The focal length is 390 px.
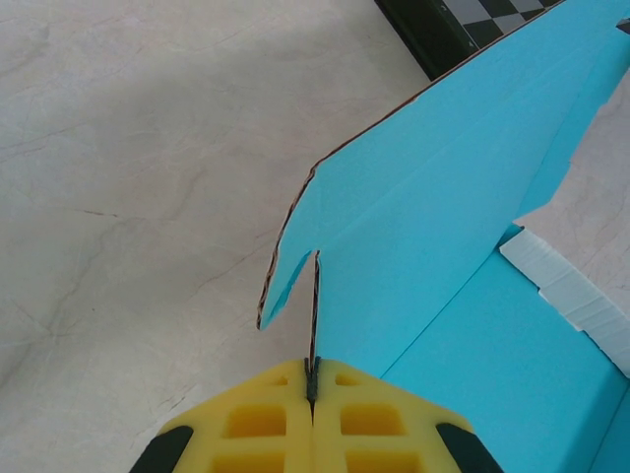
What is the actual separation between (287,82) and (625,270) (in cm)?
32.0

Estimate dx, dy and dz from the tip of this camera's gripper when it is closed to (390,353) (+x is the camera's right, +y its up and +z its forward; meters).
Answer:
(0.043, -0.028, 0.118)

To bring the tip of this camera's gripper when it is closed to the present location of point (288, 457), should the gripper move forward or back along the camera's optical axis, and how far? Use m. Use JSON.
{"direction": "back", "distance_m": 0.039}

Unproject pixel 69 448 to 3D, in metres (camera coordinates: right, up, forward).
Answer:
(-0.111, -0.097, 0.176)

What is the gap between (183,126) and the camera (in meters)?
0.256

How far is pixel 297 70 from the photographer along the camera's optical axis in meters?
0.303

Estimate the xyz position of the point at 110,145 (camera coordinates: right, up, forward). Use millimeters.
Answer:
(-122, 57, 236)

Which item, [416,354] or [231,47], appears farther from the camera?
[231,47]

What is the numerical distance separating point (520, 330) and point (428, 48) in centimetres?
24.4

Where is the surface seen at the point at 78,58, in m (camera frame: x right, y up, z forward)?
(-0.153, 0.118, 0.252)

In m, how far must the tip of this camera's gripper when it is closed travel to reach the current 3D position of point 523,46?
0.120

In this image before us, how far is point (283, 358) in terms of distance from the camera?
21.8 cm

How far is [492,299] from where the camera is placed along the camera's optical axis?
10.51 inches

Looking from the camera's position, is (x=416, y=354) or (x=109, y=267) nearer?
(x=109, y=267)

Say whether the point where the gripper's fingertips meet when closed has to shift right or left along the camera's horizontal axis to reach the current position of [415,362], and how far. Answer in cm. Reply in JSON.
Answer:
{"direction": "right", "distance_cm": 6.4}

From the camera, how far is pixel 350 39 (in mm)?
333

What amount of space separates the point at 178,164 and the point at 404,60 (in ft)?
0.732

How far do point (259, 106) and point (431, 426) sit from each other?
0.844 ft

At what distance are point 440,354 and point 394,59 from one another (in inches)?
9.85

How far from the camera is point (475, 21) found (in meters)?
0.326

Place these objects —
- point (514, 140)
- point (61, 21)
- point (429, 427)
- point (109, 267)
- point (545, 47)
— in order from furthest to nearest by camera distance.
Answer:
point (61, 21) > point (109, 267) > point (514, 140) > point (545, 47) > point (429, 427)

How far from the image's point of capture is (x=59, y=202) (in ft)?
0.707

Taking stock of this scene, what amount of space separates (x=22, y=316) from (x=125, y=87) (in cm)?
15.5

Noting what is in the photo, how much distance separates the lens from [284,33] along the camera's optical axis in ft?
1.030

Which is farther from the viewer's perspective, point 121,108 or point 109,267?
point 121,108

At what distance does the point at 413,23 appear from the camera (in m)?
0.338

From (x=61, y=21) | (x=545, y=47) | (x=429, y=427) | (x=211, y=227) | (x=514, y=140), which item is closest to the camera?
(x=429, y=427)
